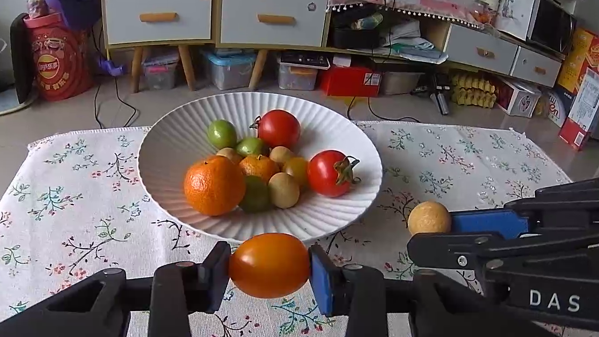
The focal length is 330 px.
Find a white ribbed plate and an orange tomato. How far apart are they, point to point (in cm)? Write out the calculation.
White ribbed plate: pixel (171, 199), depth ≈ 23.5 cm
Orange tomato: pixel (268, 265), depth ≈ 13.1 cm
Gap in the image plane ≈ 7.3 cm
Depth gap = 23.5 - 13.1 = 10.4 cm
Total distance = sqrt(gap in the image plane^2 + depth gap^2) = sqrt(7.3^2 + 10.4^2) = 12.7 cm
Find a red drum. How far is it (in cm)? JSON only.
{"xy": [55, 65], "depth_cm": 99.0}
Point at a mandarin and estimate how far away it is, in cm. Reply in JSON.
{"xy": [213, 185], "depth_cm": 21.7}
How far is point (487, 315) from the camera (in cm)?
6.1
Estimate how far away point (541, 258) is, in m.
0.083
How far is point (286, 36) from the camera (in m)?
1.070
